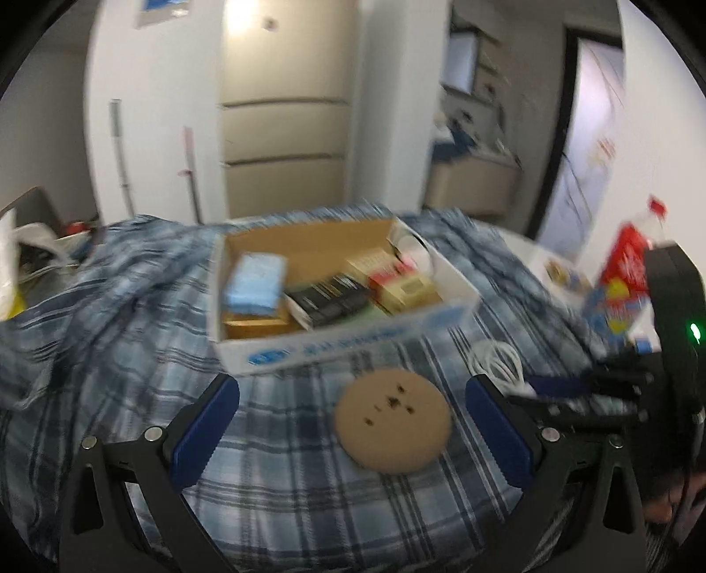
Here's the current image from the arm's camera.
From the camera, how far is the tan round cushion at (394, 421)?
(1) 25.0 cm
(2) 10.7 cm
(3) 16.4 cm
3
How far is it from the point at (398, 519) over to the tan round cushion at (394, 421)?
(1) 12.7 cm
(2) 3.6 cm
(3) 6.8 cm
3
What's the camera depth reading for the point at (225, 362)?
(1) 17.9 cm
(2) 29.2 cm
1
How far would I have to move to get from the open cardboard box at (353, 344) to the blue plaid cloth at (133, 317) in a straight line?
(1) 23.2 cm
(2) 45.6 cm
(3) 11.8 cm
1
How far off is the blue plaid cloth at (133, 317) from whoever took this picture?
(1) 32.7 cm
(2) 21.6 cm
2
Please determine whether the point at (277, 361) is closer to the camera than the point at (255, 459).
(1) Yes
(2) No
2
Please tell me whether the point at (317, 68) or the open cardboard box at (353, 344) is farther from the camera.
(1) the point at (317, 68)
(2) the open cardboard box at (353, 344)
1
